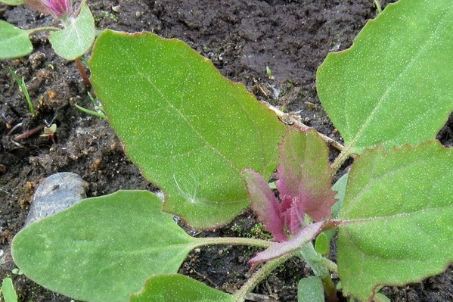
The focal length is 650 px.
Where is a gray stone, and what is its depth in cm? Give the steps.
Location: (55, 195)
Edge pixels: (23, 223), (80, 178)
Span in pixels = √((80 − 23)² + (223 − 178)²) = 73 px
Physical span ≈ 1.7 cm
Depth = focal length × physical span ÷ span in pixels = 650 × 1.7 ÷ 73 = 15.1 cm
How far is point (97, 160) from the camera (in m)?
0.160
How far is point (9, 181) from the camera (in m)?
0.163
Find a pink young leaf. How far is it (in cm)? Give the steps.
Location: (305, 173)
Edge pixels: (294, 129), (318, 220)
Span in pixels = √((318 − 294)² + (220 − 129)²) = 94 px
Physical span ≈ 1.6 cm
Depth = focal length × physical span ÷ span in pixels = 650 × 1.6 ÷ 94 = 11.1 cm
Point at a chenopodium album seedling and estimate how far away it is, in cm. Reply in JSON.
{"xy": [307, 208], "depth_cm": 11.4}
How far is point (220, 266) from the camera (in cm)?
14.6
